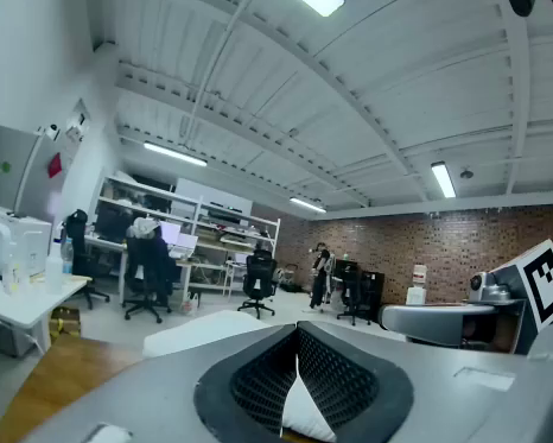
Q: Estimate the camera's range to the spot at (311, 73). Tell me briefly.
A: It's roughly 1.33m from the lens.
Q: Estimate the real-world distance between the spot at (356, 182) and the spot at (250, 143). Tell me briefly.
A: I'd say 2.31m.
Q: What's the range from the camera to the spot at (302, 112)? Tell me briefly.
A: It's 2.08m away.
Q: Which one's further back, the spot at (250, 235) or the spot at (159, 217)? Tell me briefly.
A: The more distant is the spot at (250, 235).
